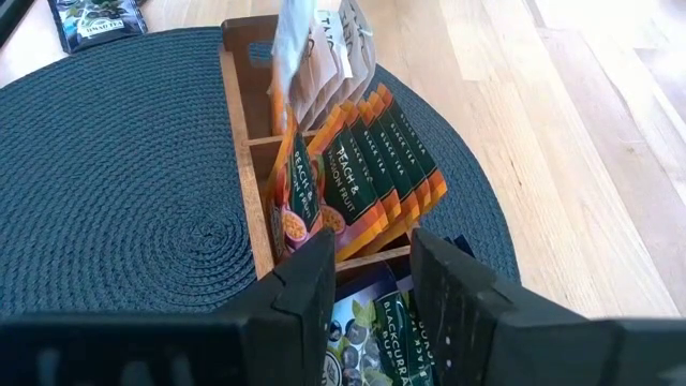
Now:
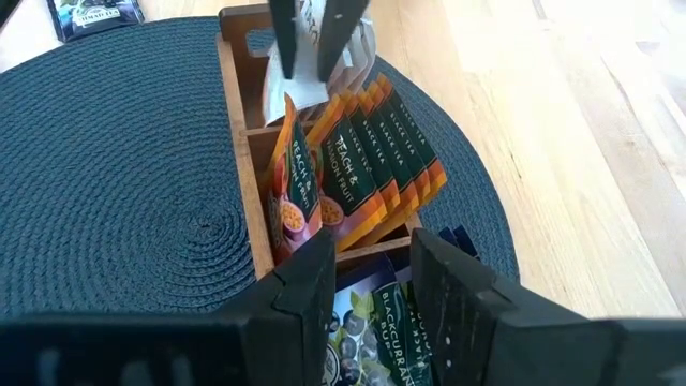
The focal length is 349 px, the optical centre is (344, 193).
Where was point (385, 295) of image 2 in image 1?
[387, 304]
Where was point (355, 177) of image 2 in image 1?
[356, 187]
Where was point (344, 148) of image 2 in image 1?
[345, 158]
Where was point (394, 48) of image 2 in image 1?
[394, 57]
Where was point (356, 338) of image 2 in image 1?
[358, 347]
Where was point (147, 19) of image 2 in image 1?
[150, 30]
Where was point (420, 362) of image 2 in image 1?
[422, 372]
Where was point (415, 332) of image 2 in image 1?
[417, 342]
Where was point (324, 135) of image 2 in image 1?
[325, 145]
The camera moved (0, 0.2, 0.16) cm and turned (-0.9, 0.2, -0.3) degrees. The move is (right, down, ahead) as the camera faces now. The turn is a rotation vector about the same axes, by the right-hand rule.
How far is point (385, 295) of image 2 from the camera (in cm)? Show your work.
Same point in image 1: (387, 304)
Lens distortion: small
With the camera's turn undone = (387, 304) rotated by (0.9, -0.2, 0.3) degrees = (385, 298)
Parallax in y = 298 - 295 = 3 px, too small to triangulate
Depth ≈ 15.2 cm
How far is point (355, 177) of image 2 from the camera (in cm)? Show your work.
Same point in image 1: (356, 187)
Lens distortion: small
With the camera's turn undone = (356, 187) rotated by (0.9, -0.2, 0.3) degrees = (355, 182)
Parallax in y = 182 - 177 = 5 px, too small to triangulate
Depth ≈ 16.2 cm
